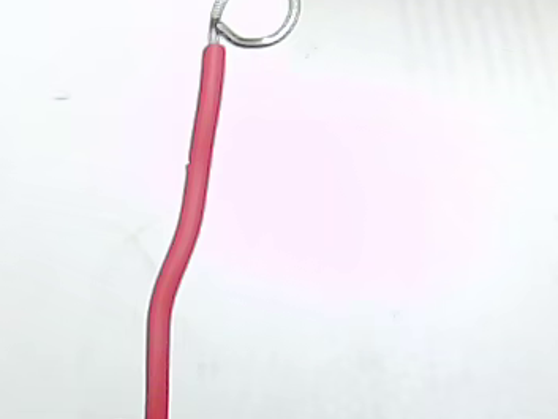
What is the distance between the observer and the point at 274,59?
27.9cm

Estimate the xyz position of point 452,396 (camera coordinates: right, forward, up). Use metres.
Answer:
(0.039, 0.241, -0.042)

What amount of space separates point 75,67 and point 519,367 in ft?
0.436

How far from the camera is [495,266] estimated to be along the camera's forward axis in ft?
0.840

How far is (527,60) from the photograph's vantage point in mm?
285

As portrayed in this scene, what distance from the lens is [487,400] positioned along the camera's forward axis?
24.1 centimetres

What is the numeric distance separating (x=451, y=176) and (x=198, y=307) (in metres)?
0.071

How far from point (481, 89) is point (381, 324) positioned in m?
0.072

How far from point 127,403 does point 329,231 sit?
0.205ft

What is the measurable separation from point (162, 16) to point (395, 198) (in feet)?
0.257

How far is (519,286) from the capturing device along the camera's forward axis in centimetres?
25.4

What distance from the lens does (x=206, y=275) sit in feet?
0.820

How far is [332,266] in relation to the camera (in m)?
0.253

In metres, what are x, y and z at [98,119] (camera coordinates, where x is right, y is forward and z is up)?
(-0.044, 0.267, 0.022)

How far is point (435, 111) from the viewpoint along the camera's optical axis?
0.275 metres

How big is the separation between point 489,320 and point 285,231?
5.2cm

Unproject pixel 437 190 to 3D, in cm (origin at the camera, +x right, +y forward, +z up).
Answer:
(3.8, 26.4, 0.5)

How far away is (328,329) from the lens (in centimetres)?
24.6
